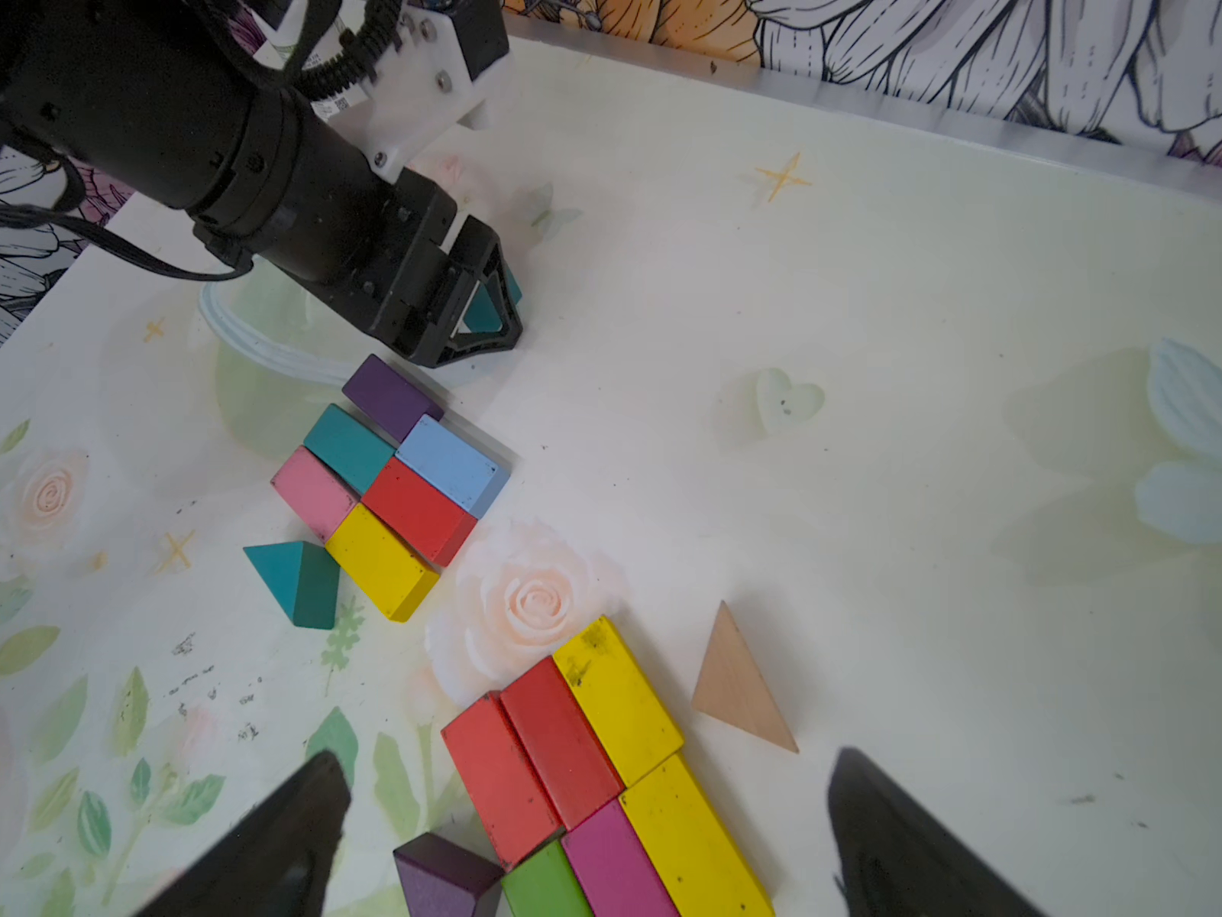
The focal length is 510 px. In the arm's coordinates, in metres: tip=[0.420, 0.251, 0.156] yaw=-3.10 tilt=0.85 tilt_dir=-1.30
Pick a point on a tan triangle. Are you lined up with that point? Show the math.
Tan triangle: pixel (732, 695)
Where the gripper would land if lowered vertically: (664, 726)
Error right in the picture ≈ 0.028 m
Error up in the picture ≈ 0.012 m
Picture right, in the arm's axes = (cos(yaw), sin(yaw)) = (cos(-3.10), sin(-3.10)) = (-0.999, -0.042)
Picture up, in the arm's axes = (-sin(yaw), cos(yaw)) = (0.042, -0.999)
Move = error right × picture right + error up × picture up = 0.028 × (-0.999, -0.042) + 0.012 × (0.042, -0.999) = (-0.027, -0.013) m
Target = tip + move = (0.420, 0.251) + (-0.027, -0.013) = (0.393, 0.238) m
Distance to move = √((-0.027)² + (-0.013)²) = 0.030 m
Lined up (within 0.02 m)? 0.030 ≥ 0.02, so no
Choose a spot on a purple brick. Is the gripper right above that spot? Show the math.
Purple brick: pixel (381, 393)
Where the gripper would land if lowered vertically: (664, 726)
Error right in the picture ≈ -0.157 m
Error up in the picture ≈ 0.162 m
Picture right, in the arm's axes = (cos(yaw), sin(yaw)) = (cos(-3.10), sin(-3.10)) = (-0.999, -0.042)
Picture up, in the arm's axes = (-sin(yaw), cos(yaw)) = (0.042, -0.999)
Move = error right × picture right + error up × picture up = -0.157 × (-0.999, -0.042) + 0.162 × (0.042, -0.999) = (0.164, -0.155) m
Target = tip + move = (0.420, 0.251) + (0.164, -0.155) = (0.584, 0.096) m
Distance to move = √(0.164² + (-0.155)²) = 0.226 m
Lined up (within 0.02 m)? 0.226 ≥ 0.02, so no
